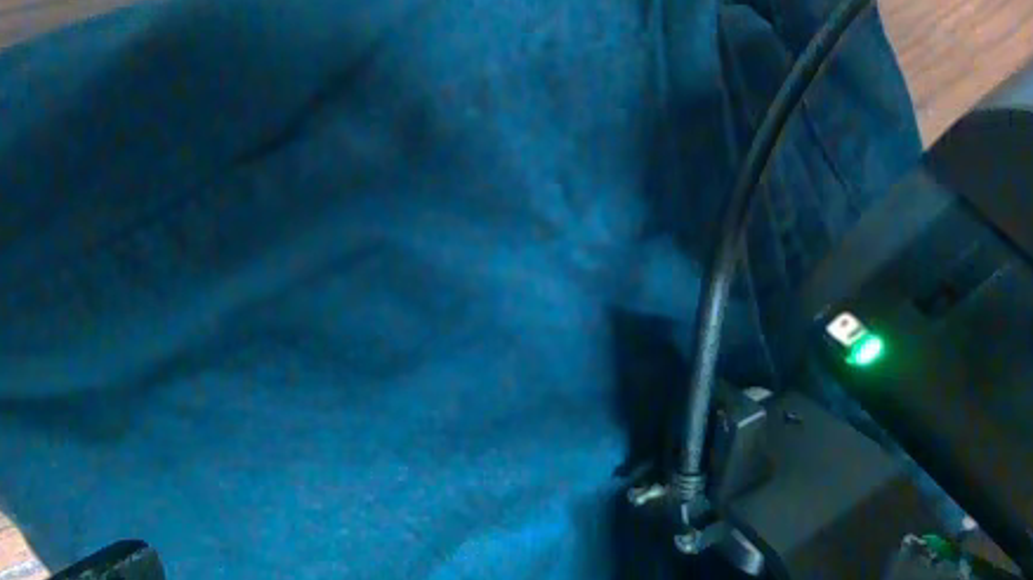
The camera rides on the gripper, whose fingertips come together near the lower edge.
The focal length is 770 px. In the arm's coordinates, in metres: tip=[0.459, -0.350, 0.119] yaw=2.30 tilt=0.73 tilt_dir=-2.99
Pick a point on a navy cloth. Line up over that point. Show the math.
Navy cloth: at (262, 246)
Spot straight below the gripper: (330, 494)
Offset right in the picture ≈ -0.020 m
Offset up in the picture ≈ 0.061 m
Picture right, in the arm's axes = (cos(yaw), sin(yaw)) = (cos(2.30), sin(2.30)) = (-0.666, 0.746)
Picture up, in the arm's axes = (-sin(yaw), cos(yaw)) = (-0.746, -0.666)
Move = offset right * picture right + offset up * picture up = -0.020 * (-0.666, 0.746) + 0.061 * (-0.746, -0.666) = (-0.032, -0.056) m
Goal = tip + move = (0.459, -0.350) + (-0.032, -0.056) = (0.427, -0.406) m
Distance to move = sqrt((-0.032)^2 + (-0.056)^2) = 0.064 m
Lined up to begin with (within 0.02 m)? 0.064 >= 0.02, so no
